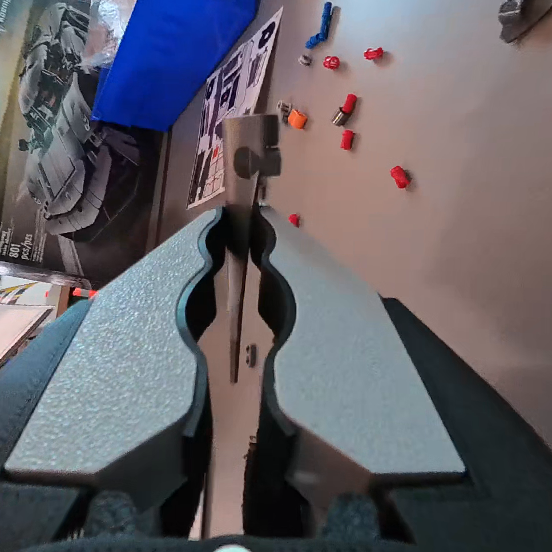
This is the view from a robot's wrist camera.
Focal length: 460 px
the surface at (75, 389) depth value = 7.3 centimeters
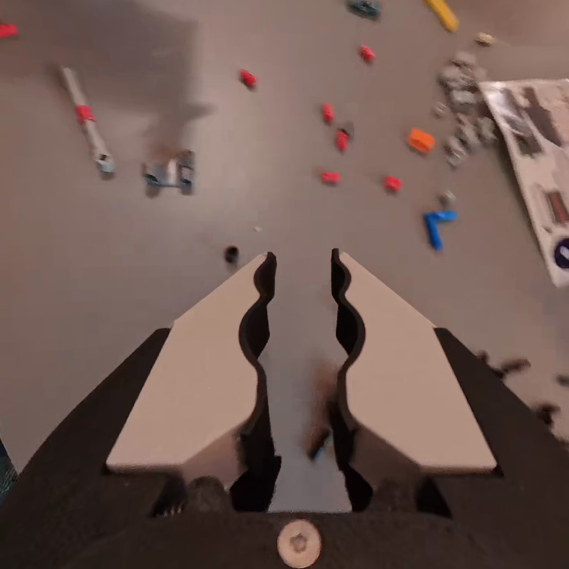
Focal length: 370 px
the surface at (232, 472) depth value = 7.1 centimeters
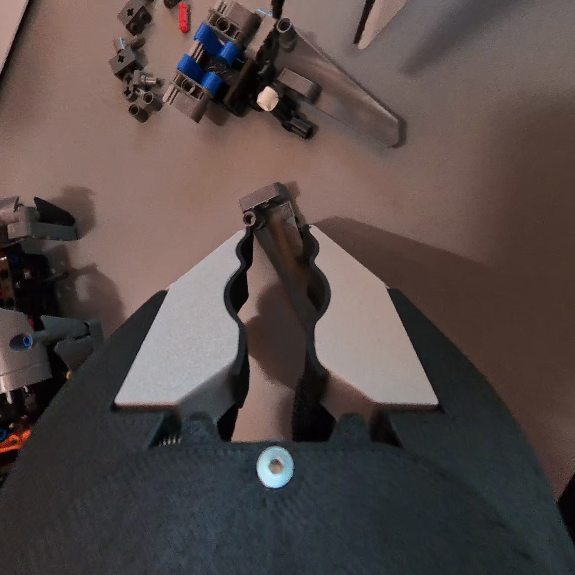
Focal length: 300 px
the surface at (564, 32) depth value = 12.4 centimeters
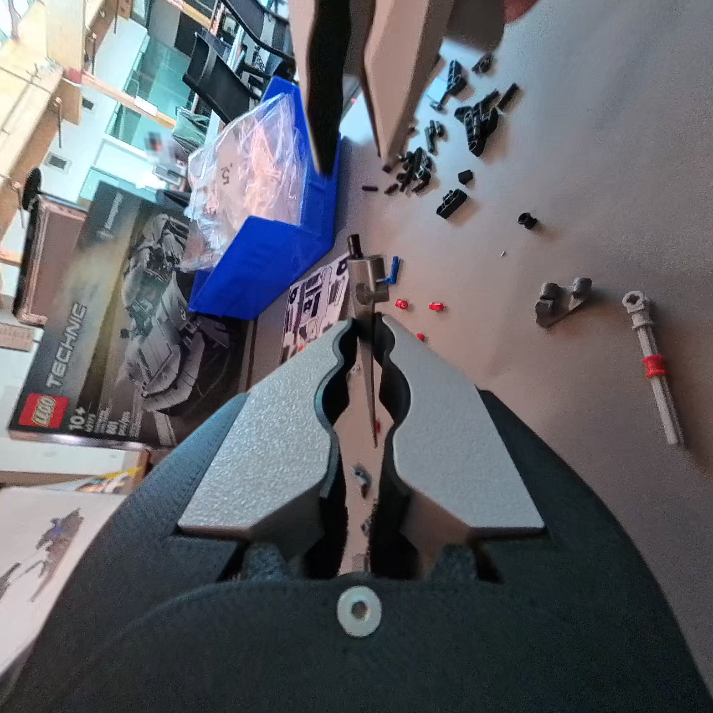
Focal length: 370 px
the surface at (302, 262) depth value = 46.2 centimeters
